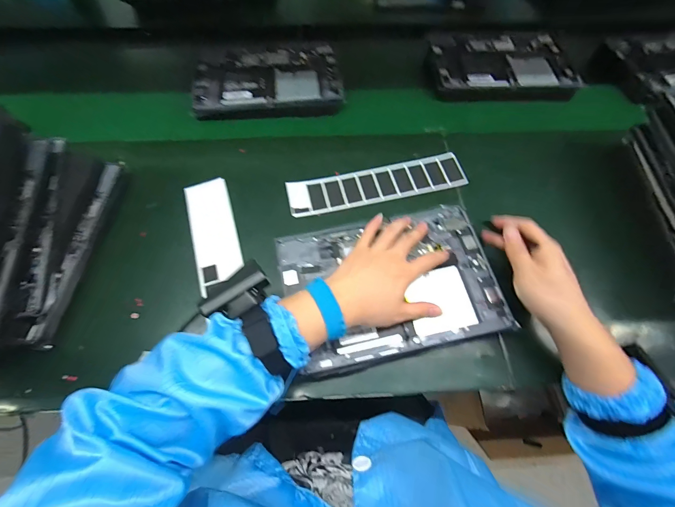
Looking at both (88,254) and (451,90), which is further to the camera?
(451,90)

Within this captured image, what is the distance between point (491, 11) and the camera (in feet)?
2.420

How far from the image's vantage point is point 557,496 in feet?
2.898

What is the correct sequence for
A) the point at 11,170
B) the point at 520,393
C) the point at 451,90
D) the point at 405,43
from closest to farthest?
the point at 11,170
the point at 451,90
the point at 405,43
the point at 520,393

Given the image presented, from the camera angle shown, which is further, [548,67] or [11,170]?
[548,67]

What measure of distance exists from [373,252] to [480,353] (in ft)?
0.573

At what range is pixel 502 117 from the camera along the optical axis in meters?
0.524

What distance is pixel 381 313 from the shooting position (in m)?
0.330

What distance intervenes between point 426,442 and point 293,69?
61.9 cm

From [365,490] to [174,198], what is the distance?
17.40 inches

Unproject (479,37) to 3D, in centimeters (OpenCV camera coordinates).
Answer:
(28.0, -42.7, 61.3)

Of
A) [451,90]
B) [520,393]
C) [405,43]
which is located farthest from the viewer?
[520,393]

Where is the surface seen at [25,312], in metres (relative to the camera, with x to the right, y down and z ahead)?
(-0.334, 0.063, 0.332)

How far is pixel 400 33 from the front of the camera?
64.3 centimetres

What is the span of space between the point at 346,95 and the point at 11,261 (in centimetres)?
52.0

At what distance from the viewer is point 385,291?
0.328 metres

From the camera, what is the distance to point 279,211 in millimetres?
450

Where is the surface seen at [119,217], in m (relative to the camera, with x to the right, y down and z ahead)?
(-0.303, -0.050, 0.431)

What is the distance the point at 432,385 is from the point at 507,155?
0.376 metres

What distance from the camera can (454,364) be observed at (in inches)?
14.32

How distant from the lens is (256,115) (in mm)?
541

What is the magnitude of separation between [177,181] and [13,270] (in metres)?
0.214
